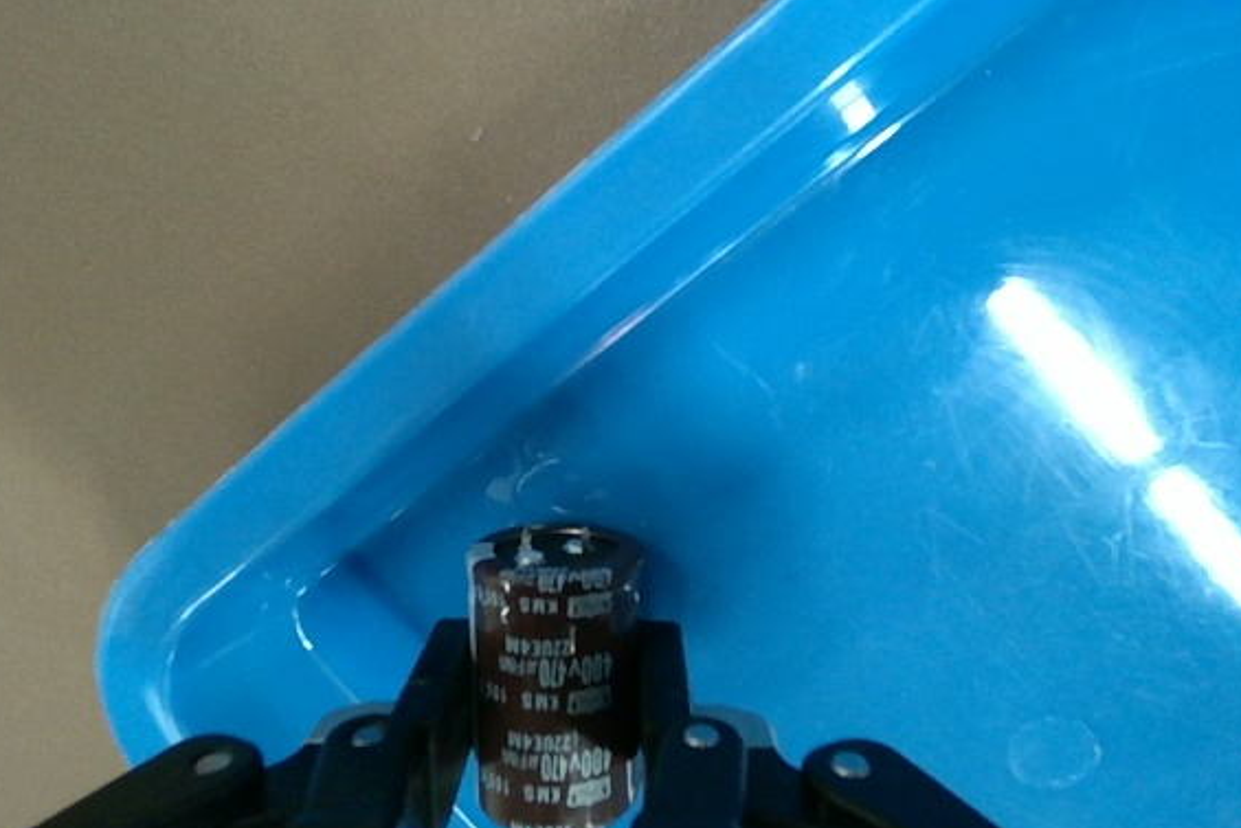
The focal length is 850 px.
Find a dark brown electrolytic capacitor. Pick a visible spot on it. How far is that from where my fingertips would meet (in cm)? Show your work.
Where the fingertips would meet: pixel (555, 700), depth ≈ 16.4 cm
Dark brown electrolytic capacitor: pixel (554, 598), depth ≈ 13.1 cm
Forward = object depth - fingertip depth = 13.1 - 16.4 = -3.3 cm
Right of the fingertips ≈ 0.2 cm
Down from the fingertips ≈ -2.8 cm
Total distance = √(forward² + right² + down²) = √((-3.3)² + 0.2² + (-2.8)²) = 4.3 cm
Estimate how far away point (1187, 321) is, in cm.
13.5
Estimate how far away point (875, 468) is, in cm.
14.9
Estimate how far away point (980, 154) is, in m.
0.13
